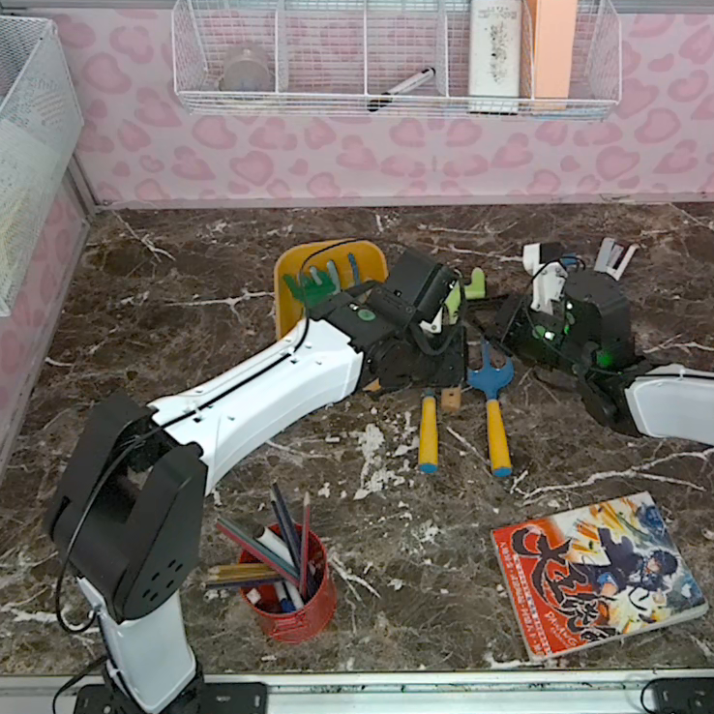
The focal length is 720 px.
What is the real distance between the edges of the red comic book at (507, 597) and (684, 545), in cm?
22.0
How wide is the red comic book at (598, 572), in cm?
13.9
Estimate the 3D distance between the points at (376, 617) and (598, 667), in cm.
24.7
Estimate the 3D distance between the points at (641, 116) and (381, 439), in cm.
64.9
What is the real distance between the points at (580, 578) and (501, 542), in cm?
9.6
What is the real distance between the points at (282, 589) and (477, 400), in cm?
35.2
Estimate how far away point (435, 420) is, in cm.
96.5
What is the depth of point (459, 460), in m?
0.94
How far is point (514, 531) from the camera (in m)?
0.86
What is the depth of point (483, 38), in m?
0.94
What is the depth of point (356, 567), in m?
0.85
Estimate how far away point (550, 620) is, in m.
0.80
